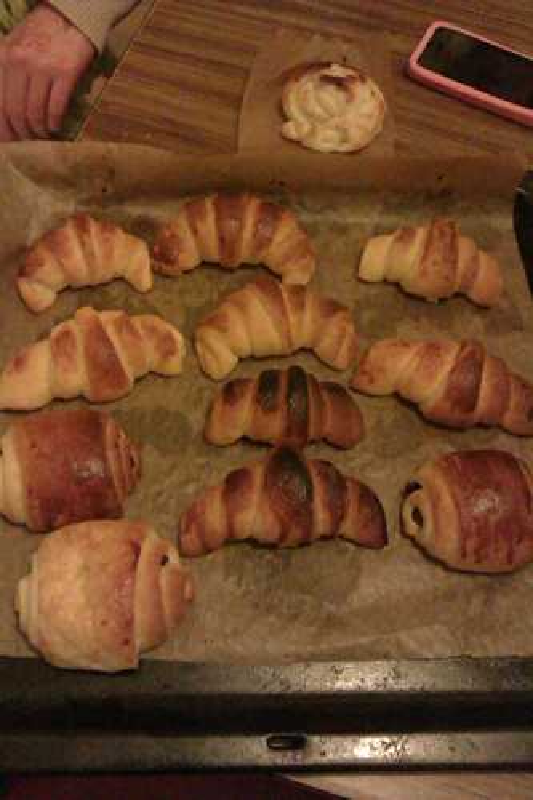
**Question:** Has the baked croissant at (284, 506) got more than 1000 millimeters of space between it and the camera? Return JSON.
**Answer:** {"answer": false}

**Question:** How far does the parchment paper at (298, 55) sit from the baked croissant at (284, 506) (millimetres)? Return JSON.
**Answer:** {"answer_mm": 405}

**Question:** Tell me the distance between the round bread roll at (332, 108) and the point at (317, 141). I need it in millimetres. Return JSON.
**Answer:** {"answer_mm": 28}

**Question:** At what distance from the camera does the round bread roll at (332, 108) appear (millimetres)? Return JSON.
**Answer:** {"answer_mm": 828}

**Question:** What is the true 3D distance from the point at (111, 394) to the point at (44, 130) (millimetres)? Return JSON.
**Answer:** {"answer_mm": 249}

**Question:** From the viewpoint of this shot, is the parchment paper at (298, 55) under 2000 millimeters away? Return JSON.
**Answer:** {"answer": true}

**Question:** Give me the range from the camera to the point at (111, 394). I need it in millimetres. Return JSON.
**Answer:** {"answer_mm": 738}

